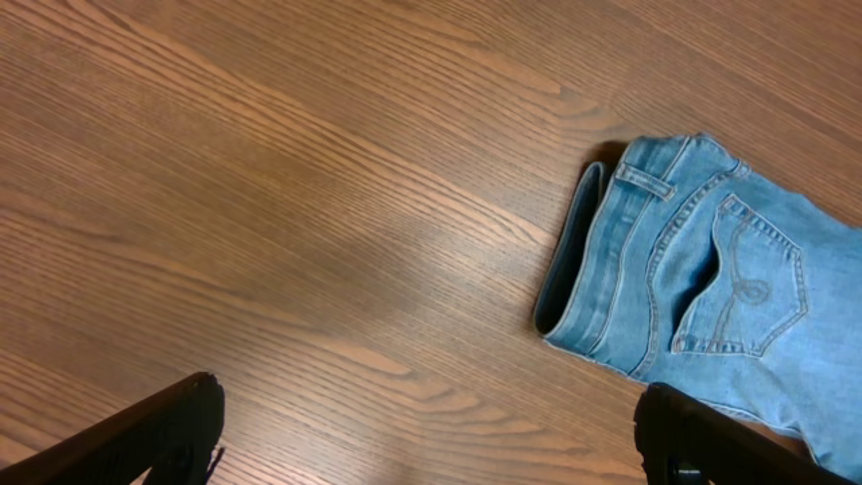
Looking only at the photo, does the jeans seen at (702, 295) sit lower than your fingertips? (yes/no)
no
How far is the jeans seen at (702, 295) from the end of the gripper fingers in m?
0.374 metres
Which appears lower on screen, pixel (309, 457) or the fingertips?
pixel (309, 457)
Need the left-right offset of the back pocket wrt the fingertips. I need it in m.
right by 0.288 metres
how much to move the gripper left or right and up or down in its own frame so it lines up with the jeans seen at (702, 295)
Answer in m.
right by 0.238 metres and down by 0.137 metres
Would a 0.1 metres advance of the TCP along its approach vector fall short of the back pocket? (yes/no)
yes
